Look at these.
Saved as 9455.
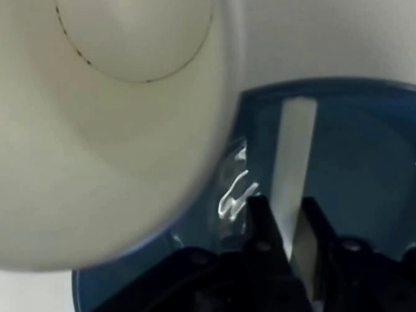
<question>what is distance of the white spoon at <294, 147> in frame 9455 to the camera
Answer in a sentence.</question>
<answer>Looking through the camera, the white spoon at <294, 147> in frame 9455 is about 15.4 centimetres away.</answer>
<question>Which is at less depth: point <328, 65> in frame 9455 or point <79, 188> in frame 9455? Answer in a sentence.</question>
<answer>Between point <328, 65> in frame 9455 and point <79, 188> in frame 9455, the one more in the foreground is point <79, 188> in frame 9455.</answer>
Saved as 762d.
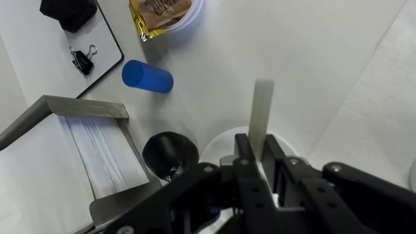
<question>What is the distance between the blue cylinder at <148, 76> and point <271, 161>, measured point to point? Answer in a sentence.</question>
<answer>The distance from the blue cylinder at <148, 76> to point <271, 161> is 18.4 centimetres.</answer>
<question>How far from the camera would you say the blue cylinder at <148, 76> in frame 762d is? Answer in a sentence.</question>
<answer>The camera sees the blue cylinder at <148, 76> in frame 762d at a depth of 28.3 centimetres.</answer>
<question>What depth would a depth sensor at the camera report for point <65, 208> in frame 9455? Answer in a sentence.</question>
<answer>In camera coordinates, point <65, 208> in frame 9455 has a depth of 12.3 centimetres.</answer>
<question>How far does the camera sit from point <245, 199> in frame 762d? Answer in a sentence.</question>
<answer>Relative to the camera, point <245, 199> in frame 762d sits at a depth of 9.3 centimetres.</answer>
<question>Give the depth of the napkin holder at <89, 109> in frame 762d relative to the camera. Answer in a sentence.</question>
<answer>The scene depth at the napkin holder at <89, 109> in frame 762d is 30.1 centimetres.</answer>
